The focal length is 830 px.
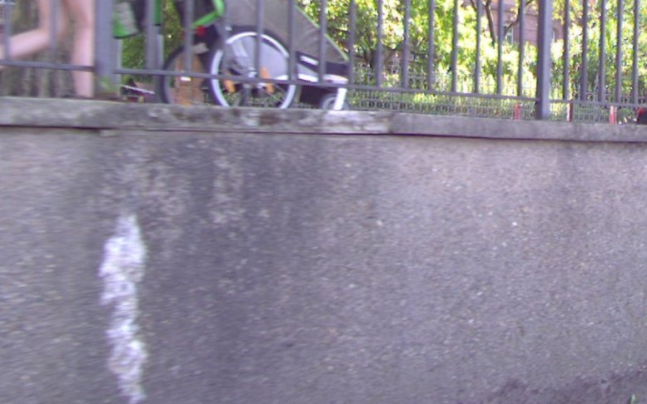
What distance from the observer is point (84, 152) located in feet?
8.97

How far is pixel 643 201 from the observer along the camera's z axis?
400 centimetres

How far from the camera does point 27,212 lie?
2.66 m

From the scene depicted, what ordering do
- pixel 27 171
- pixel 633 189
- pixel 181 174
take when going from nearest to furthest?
pixel 27 171, pixel 181 174, pixel 633 189

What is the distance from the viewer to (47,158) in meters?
2.68

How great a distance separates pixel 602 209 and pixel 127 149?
7.31 feet

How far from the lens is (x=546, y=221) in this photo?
3.66 meters

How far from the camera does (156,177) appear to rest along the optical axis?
2.84 meters

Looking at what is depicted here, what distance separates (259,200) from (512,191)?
118 cm

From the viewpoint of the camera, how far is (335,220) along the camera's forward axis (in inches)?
125

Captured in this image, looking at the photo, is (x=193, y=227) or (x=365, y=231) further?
(x=365, y=231)

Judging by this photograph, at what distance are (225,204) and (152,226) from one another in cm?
25

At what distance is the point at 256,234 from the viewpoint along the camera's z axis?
2990mm

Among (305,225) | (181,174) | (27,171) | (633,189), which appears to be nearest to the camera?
(27,171)

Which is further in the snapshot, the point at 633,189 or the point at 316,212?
the point at 633,189

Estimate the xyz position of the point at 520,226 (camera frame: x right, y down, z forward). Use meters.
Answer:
(0.87, 0.11, 3.59)

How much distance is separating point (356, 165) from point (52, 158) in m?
1.05

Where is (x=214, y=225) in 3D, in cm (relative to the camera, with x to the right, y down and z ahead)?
(-35, 7, 294)

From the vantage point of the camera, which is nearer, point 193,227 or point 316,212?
point 193,227

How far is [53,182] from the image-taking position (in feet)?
8.85

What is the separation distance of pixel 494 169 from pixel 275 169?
1027 mm

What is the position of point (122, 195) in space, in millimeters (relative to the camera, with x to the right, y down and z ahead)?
(-609, -24, 2789)

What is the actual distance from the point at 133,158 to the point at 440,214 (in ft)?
4.02
